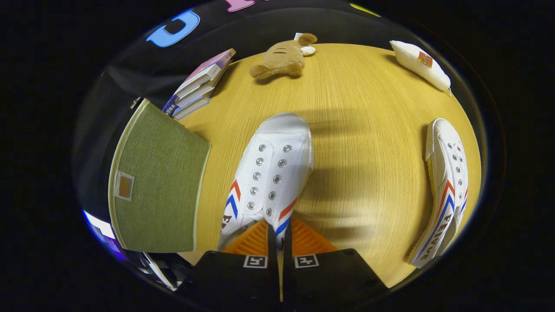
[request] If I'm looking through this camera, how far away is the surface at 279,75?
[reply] 11.7 inches
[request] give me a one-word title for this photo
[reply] sneakers
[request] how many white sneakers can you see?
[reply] there are two white sneakers.
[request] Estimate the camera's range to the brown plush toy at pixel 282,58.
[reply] 9.1 inches
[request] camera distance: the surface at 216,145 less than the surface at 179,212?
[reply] no
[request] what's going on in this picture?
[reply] a gripper with orange fingers is at a white sneaker on a wooden surface, with another sneaker, a green fabric-looking item, some books and a brown plush toy around it.
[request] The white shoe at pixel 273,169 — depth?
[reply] 5.5 inches
